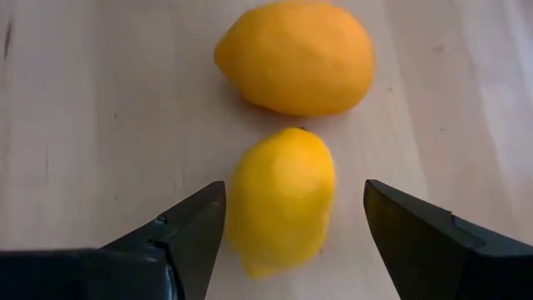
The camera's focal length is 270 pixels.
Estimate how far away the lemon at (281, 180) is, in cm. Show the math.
Real size: about 6.2 cm
Endpoints: (281, 130), (281, 271)
Size in the image = 271 - 130 = 141 px
Depth = focal length * real size / size in the image = 270 * 6.2 / 141 = 11.9 cm
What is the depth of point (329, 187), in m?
0.117
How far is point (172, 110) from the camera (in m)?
0.158
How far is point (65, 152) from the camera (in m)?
0.150
